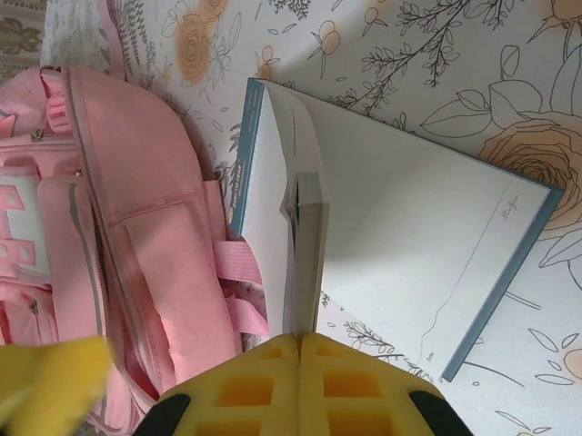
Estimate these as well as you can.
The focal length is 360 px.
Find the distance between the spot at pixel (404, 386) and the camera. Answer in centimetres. It's 6.4 centimetres away.
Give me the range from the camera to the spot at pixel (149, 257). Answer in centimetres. 20.5 centimetres or so.
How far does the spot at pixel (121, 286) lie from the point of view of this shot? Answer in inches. I'd estimate 8.2 inches.
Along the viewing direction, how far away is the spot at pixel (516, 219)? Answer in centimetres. I'd say 12.3 centimetres.
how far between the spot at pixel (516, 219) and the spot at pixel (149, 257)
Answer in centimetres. 18.2 centimetres
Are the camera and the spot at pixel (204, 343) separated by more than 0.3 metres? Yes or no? No
